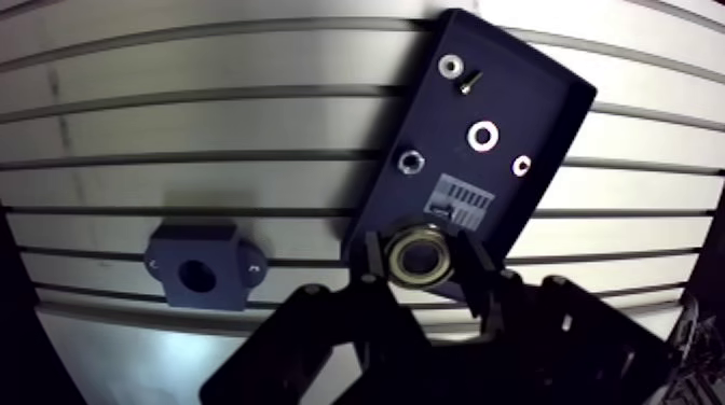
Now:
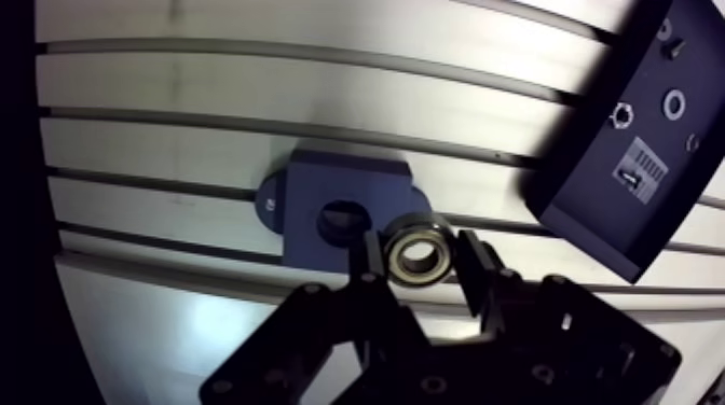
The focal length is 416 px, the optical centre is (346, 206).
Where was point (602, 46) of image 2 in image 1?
[389, 100]
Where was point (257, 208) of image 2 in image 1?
[146, 266]
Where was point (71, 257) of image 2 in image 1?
[48, 307]
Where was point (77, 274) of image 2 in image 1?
[55, 318]
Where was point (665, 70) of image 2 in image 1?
[461, 106]
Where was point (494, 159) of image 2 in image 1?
[311, 212]
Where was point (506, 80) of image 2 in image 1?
[302, 149]
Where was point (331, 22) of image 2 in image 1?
[160, 134]
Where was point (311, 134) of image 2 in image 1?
[170, 213]
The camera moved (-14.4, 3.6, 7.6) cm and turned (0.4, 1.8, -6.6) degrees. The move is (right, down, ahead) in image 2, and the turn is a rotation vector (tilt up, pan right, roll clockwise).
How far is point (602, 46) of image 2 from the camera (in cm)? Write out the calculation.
Same point in image 1: (389, 100)
Lens distortion: too large to triangulate
Estimated depth ≈ 22.5 cm
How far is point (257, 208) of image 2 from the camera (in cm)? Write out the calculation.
Same point in image 1: (146, 266)
Lens distortion: too large to triangulate
Estimated depth ≈ 27.1 cm
